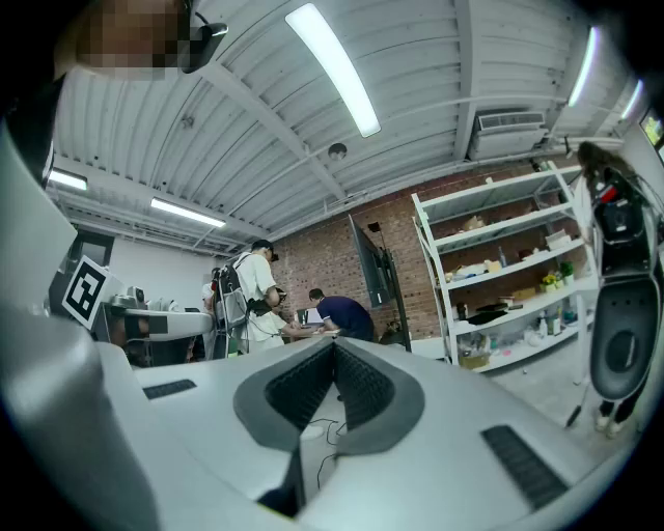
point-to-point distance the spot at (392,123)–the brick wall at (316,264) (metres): 2.33
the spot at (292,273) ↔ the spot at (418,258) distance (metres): 2.18
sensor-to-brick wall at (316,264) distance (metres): 2.69
